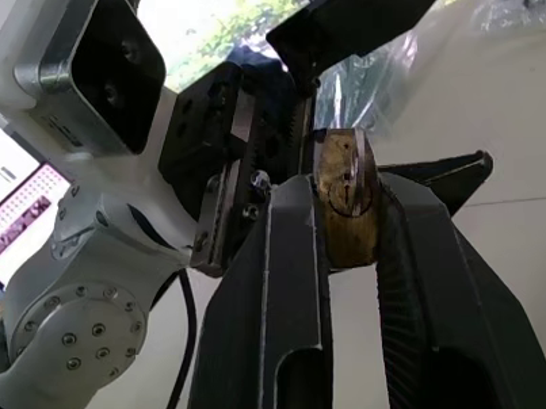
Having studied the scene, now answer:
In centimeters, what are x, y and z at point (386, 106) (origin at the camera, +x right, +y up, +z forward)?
(11.9, 10.3, 55.8)

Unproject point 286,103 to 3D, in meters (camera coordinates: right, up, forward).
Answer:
(0.005, 0.035, 0.186)

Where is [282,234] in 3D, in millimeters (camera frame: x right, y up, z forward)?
(1, -4, 76)

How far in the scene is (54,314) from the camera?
0.694 feet

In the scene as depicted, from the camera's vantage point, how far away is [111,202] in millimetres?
202

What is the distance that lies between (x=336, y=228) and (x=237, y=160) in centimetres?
7.1

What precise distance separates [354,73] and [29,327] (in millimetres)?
425

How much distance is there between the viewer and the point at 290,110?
186 mm

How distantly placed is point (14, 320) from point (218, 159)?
0.118m

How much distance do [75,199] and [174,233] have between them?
6.3 centimetres

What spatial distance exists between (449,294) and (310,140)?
0.407 ft

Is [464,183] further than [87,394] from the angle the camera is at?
No

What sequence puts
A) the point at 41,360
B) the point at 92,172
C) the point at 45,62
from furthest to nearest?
the point at 41,360 > the point at 92,172 > the point at 45,62

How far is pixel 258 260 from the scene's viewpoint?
0.073 meters

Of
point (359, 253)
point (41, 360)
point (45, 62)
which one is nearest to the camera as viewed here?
point (359, 253)

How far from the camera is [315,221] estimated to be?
8.1cm

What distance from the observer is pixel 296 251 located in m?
0.072

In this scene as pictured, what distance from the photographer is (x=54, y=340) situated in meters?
0.215

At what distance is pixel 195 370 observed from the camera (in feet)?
0.210

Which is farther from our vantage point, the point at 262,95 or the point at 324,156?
the point at 262,95

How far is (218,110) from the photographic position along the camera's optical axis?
0.161 meters

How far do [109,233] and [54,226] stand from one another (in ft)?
0.108
